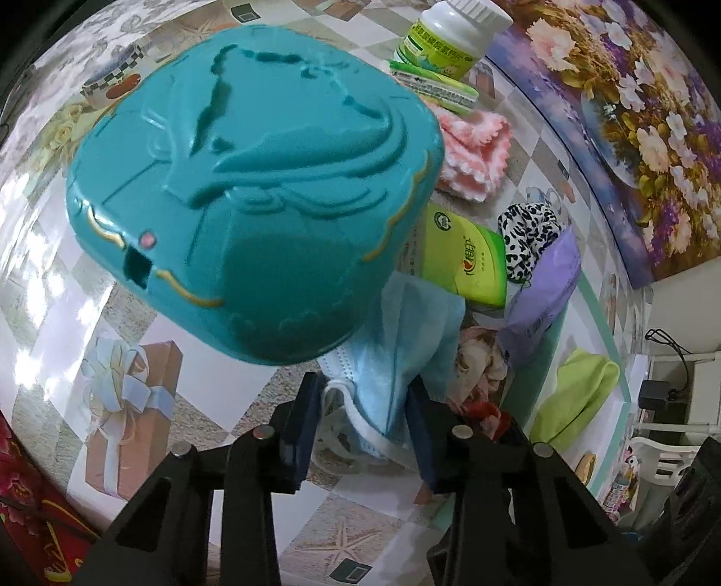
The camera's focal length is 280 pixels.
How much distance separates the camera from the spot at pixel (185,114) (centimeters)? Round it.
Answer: about 3cm
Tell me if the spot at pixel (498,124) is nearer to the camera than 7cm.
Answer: nope
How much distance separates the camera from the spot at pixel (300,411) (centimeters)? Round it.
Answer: about 9cm
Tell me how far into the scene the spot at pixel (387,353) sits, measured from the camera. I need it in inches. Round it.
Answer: about 4in
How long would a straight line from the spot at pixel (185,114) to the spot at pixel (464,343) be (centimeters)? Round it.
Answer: about 15cm
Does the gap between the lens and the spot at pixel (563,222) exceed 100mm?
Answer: yep
